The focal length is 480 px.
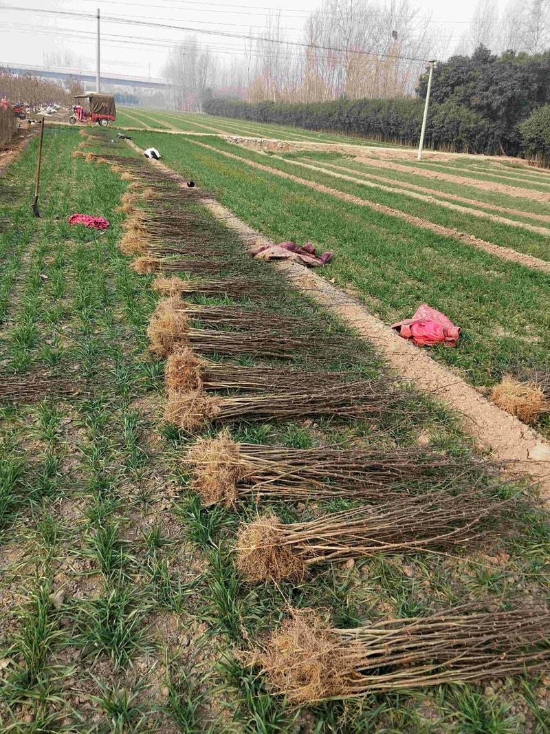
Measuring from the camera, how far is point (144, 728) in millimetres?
1962

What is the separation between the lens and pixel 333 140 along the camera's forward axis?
4275 cm

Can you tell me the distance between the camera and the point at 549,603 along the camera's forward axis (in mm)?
2584

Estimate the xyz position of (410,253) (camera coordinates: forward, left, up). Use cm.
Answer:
(961, -273, 228)

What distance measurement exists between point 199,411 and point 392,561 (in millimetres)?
1773

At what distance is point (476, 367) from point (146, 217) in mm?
6955

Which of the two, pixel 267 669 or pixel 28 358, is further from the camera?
pixel 28 358

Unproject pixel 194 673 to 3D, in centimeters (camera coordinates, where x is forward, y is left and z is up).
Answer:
(217, 37, -140)

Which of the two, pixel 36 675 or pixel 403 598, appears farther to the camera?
pixel 403 598

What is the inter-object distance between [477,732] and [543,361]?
4402mm

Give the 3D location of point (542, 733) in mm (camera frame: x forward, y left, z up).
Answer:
(2014, -1127, -1547)

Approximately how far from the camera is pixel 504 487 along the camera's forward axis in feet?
11.1

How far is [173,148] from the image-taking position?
2405 centimetres

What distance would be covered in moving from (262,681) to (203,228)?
338 inches

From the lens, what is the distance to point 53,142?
22.9 metres

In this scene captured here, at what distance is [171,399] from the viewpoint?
12.4 ft

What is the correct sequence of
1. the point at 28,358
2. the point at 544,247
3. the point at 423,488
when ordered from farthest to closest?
the point at 544,247 > the point at 28,358 > the point at 423,488

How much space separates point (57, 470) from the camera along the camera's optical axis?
3.33 meters

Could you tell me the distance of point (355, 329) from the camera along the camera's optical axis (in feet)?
19.5

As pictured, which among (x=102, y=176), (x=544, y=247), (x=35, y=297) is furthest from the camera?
(x=102, y=176)

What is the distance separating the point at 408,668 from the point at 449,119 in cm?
3996

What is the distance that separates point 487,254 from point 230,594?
966cm

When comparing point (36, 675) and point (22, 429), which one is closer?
point (36, 675)
